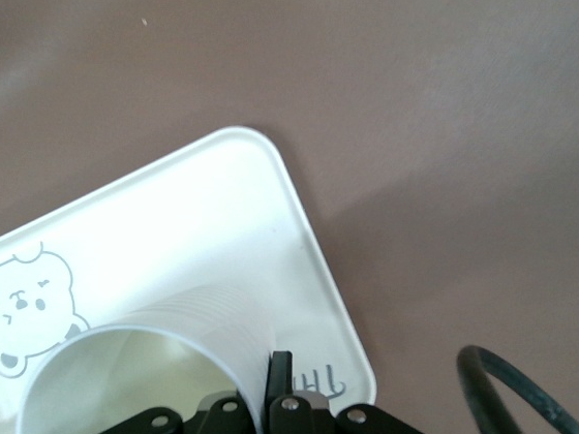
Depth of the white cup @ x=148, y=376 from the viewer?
0.171 m
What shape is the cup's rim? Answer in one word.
Round
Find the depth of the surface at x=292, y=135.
0.270 m
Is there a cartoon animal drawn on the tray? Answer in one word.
Yes
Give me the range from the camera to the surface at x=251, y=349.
0.145 m
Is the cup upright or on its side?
The cup is lying on its side.
